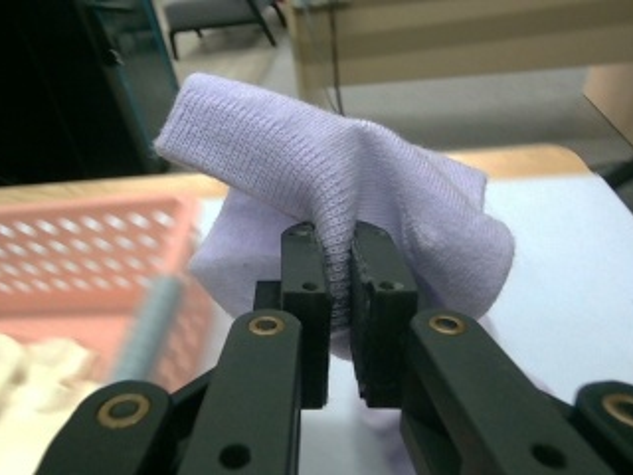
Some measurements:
Operator: Please report the distance between the lens and the lilac knitted cloth at 355,189. Measure in centimeters.
Robot: 10.5
Operator: Distance of the surface at 72,115 from the lens, in centimeters?
Robot: 133.6
Operator: Which one is less deep in the scene, the surface at 412,351 or the surface at 2,109?
Robot: surface at 412,351
Operator: Could you check if the surface at 552,76 is closer to the camera than 300 cm? (yes/no)
Robot: Yes.
Operator: Along the viewing direction, how far away is the surface at 50,125, in centimeters?
Robot: 130.5
